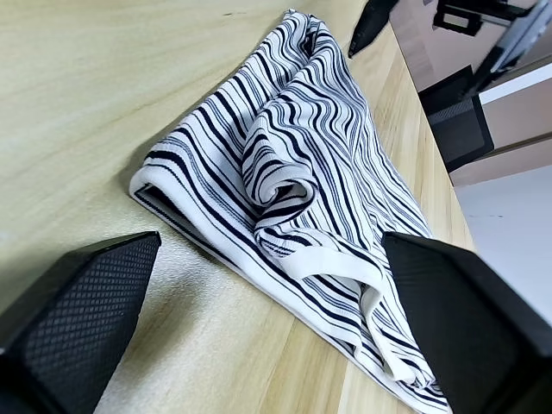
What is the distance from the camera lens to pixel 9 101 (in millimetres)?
79

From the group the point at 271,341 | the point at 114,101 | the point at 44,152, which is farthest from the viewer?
the point at 271,341

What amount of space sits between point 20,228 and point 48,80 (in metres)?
0.053

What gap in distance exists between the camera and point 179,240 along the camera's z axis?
4.43 inches

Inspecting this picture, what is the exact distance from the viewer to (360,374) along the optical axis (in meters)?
0.181

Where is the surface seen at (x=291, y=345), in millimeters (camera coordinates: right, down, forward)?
(9, 68, 144)

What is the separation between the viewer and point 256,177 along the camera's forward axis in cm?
12.4

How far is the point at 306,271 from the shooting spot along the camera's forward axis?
0.438ft

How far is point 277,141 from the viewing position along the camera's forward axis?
14.9cm

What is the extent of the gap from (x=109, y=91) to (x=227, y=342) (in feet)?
0.379

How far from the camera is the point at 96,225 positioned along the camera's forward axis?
9.0cm

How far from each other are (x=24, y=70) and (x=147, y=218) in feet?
0.202

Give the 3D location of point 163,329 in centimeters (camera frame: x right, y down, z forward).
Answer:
(-4.3, 4.1, 10.0)

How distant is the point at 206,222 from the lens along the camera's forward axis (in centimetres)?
11.1

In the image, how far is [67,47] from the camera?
0.097 m

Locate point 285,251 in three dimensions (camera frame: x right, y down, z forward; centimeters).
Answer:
(0.4, 1.4, 12.8)

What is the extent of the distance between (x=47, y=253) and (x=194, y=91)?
98 mm

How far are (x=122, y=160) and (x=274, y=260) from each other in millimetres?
79

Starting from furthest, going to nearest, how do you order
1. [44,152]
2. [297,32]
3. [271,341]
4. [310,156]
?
1. [297,32]
2. [310,156]
3. [271,341]
4. [44,152]

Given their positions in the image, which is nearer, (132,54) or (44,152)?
(44,152)

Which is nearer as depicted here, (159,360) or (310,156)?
(159,360)

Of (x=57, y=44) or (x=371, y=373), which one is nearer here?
(x=57, y=44)
